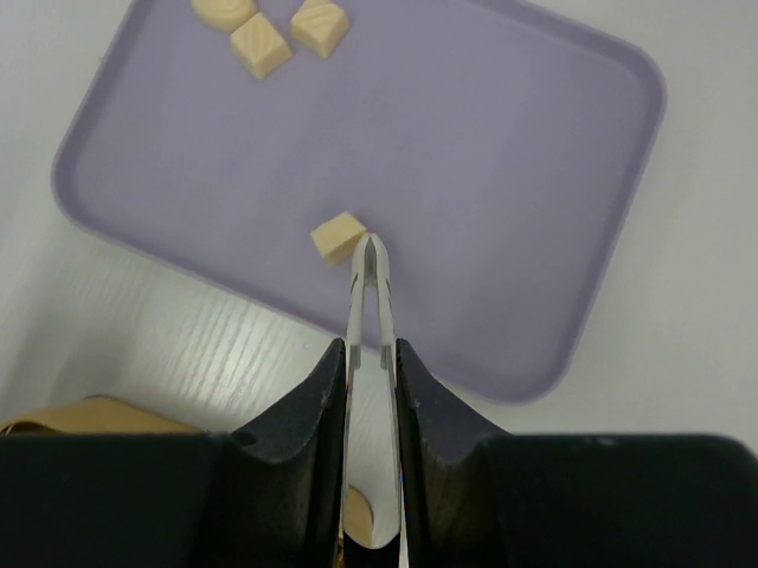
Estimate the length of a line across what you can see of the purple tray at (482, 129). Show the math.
True size ~ 31.2 cm
Edge pixels: (114, 38), (612, 243)
Size in pixels = sqrt((612 - 114)**2 + (243 - 38)**2) = 539 px
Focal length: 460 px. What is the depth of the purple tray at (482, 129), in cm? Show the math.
Depth = focal length * true size / size in pixels = 460 * 31.2 / 539 = 26.6 cm
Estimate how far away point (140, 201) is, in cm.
26.5
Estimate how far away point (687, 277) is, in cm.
26.4
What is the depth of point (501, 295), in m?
0.260
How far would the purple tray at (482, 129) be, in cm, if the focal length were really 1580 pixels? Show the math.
Depth = focal length * true size / size in pixels = 1580 * 31.2 / 539 = 91.5 cm
